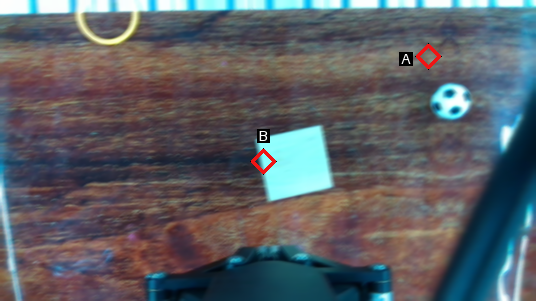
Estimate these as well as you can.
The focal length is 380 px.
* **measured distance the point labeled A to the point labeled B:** 21.9 cm
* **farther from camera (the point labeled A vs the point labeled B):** the point labeled A
